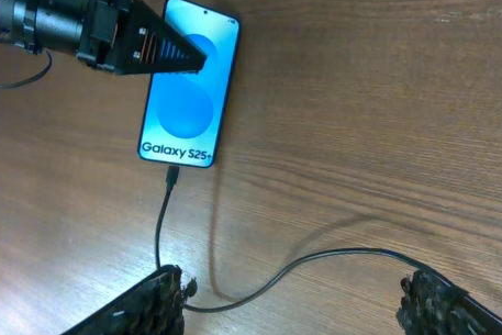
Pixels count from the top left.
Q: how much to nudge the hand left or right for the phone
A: 117 mm left.
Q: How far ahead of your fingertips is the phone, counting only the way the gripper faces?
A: 277 mm.
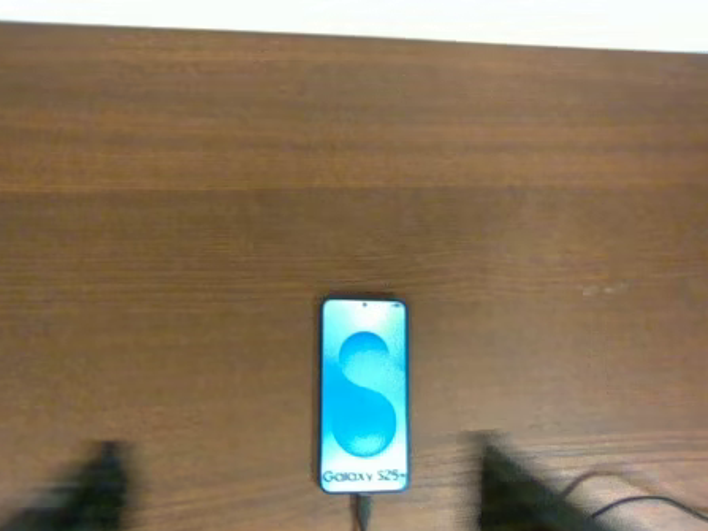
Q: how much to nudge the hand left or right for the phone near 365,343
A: 50 mm right.
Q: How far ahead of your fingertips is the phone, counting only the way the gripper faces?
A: 298 mm.
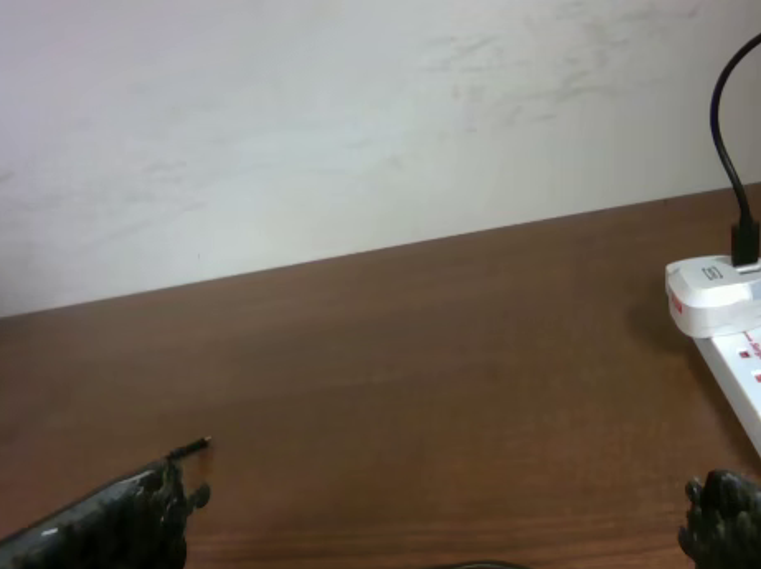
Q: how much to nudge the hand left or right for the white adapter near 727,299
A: 173 mm right.
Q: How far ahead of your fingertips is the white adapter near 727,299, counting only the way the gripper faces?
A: 229 mm.
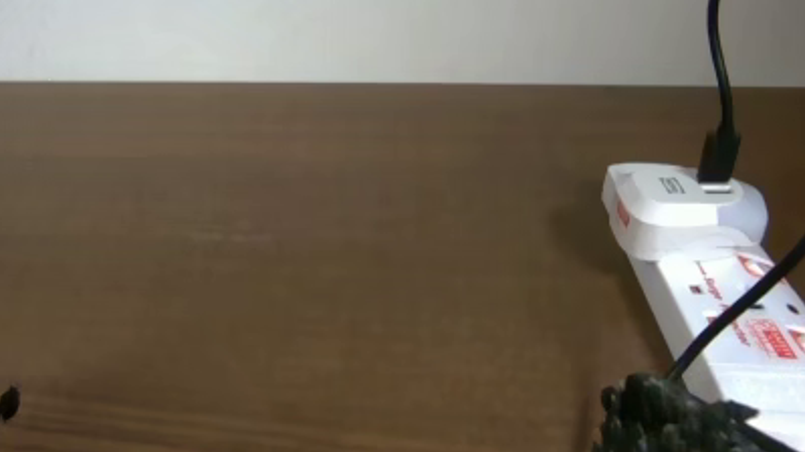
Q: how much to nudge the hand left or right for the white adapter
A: 201 mm right.
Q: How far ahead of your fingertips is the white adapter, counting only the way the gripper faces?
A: 149 mm.
